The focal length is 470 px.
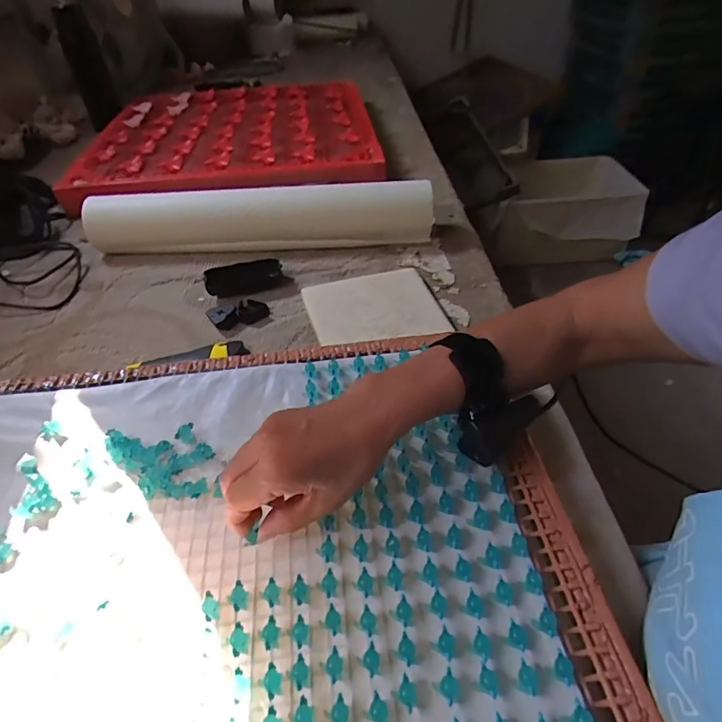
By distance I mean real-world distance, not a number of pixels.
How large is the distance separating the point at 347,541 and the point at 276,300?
15.78 inches

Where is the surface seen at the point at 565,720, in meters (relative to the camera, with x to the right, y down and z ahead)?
(0.117, 0.206, 0.269)

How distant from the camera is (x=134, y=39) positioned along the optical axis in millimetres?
1293

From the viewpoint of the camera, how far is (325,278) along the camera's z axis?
0.696 metres

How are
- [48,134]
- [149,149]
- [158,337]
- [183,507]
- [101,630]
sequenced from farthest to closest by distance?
[48,134] > [149,149] > [158,337] > [183,507] > [101,630]

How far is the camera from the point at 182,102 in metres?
1.129

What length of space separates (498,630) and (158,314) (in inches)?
21.97

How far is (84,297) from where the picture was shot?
680mm

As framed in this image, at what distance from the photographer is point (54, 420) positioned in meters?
0.440

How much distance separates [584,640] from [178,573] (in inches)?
11.07

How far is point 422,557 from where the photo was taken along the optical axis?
0.344 m

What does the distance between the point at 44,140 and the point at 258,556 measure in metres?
1.174

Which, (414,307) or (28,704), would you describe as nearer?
(28,704)

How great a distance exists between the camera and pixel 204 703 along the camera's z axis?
0.923ft

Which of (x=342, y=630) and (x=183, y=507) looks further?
(x=183, y=507)

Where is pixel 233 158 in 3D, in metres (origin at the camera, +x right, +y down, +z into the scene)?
(-0.273, -0.435, 1.009)

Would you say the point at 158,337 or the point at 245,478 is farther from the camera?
the point at 158,337

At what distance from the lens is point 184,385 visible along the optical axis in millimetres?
471

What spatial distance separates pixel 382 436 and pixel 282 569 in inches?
5.06

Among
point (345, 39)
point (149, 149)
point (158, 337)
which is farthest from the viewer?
point (345, 39)

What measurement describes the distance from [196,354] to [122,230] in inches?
11.20

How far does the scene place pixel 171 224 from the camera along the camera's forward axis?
2.337ft

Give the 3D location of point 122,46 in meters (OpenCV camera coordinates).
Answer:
(-0.662, -0.872, 1.304)
